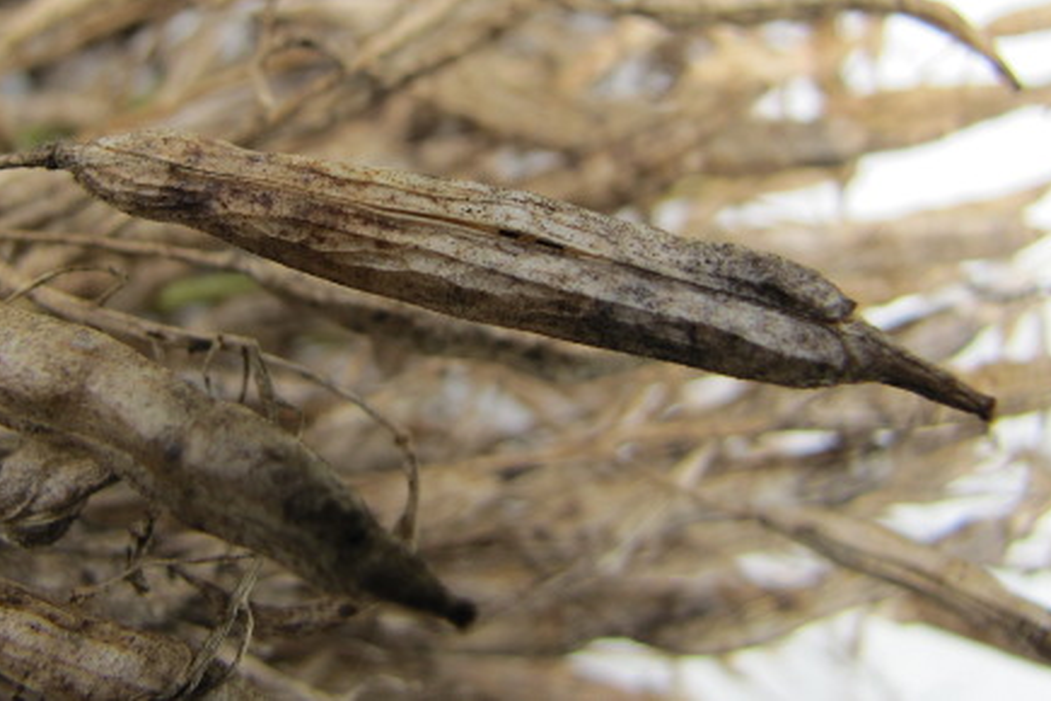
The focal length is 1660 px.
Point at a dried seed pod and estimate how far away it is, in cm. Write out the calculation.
Pixel: (511, 262)
Opposite edges: (54, 153), (989, 400)
Apparent size = sqrt((989 - 54)**2 + (400 - 153)**2) = 967 px
Actual size ~ 5.8 cm
Distance from the camera = focal length * actual size / apparent size = 1660 * 5.8 / 967 = 10.0 cm
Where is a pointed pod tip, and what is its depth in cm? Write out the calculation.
Pixel: (914, 373)
Opposite edges: (844, 327), (994, 416)
Apparent size = sqrt((994 - 844)**2 + (416 - 327)**2) = 174 px
Actual size ~ 1.0 cm
Distance from the camera = focal length * actual size / apparent size = 1660 * 1.0 / 174 = 9.5 cm
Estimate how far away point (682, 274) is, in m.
0.099
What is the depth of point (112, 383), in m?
0.097
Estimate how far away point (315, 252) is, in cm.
10.1
